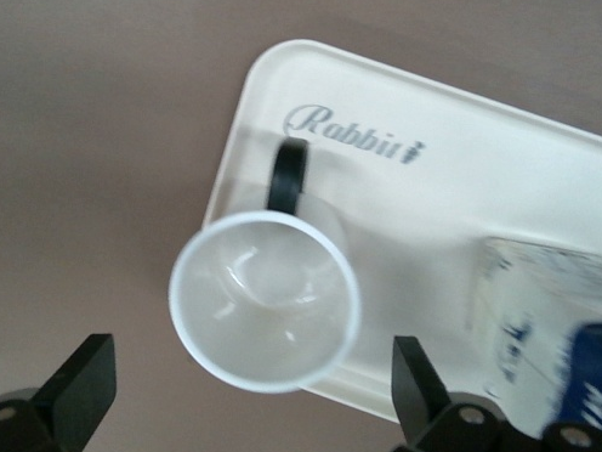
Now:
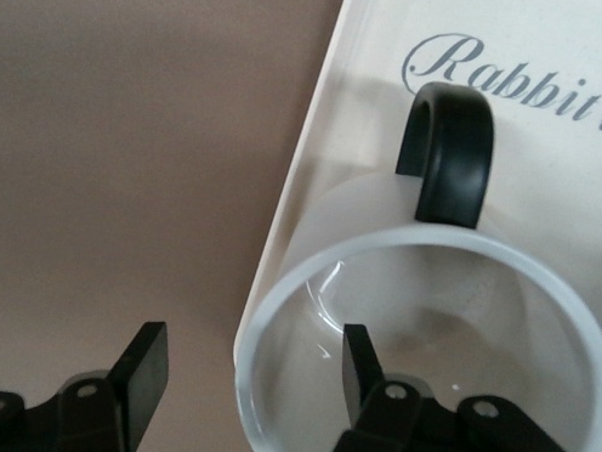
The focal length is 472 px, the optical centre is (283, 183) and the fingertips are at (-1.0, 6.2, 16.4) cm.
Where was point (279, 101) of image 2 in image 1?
[209, 143]
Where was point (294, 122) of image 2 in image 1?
[217, 156]
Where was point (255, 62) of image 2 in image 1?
[194, 119]
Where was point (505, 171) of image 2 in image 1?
[349, 189]
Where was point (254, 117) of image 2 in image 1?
[193, 153]
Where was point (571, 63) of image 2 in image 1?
[382, 124]
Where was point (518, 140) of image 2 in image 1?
[355, 169]
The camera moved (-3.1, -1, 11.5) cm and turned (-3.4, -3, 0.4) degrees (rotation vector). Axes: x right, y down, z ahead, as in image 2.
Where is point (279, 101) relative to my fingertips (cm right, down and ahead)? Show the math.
In image 1: (209, 143)
Lens distortion: small
Without the rotation = (209, 143) rotated by (3.4, 3, -0.4) degrees = (233, 115)
Shift in x = 233 - 279 = -46 px
Pixels from centre = 233 - 283 = -50 px
Depth = (focal length * move right - pixels from centre * move ahead) / shift = (472 * (-3.1) - (-50) * 11.5) / (-46) = (-1463.2 - (-575)) / (-46) = -888.2 / (-46) = 19.3 cm
Right of the camera = (x - centre x) * depth / focal length = (279 - 283) * 19.3 / 472 = -0.2 cm
Down from the camera = (y - centre y) * depth / focal length = (101 - 183) * 19.3 / 472 = -3.4 cm
From the fingertips = (right, down, depth) - fingertips = (-0.2, -3.4, 19.3) - (-1.0, 6.2, 16.4) = (0.8, -9.6, 2.9) cm
Between the fingers? no
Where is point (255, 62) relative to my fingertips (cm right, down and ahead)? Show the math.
In image 1: (194, 119)
Lens distortion: small
Without the rotation = (194, 119) rotated by (3.4, 3, -0.4) degrees = (218, 91)
Shift in x = 218 - 255 = -37 px
Pixels from centre = 218 - 283 = -65 px
Depth = (focal length * move right - pixels from centre * move ahead) / shift = (472 * (-3.1) - (-65) * 11.5) / (-37) = (-1463.2 - (-747.5)) / (-37) = -715.7 / (-37) = 19.3 cm
Right of the camera = (x - centre x) * depth / focal length = (255 - 283) * 19.3 / 472 = -1.1 cm
Down from the camera = (y - centre y) * depth / focal length = (62 - 183) * 19.3 / 472 = -4.9 cm
From the fingertips = (right, down, depth) - fingertips = (-1.1, -4.9, 19.3) - (-1.0, 6.2, 16.4) = (-0.1, -11.1, 2.9) cm
Between the fingers? no
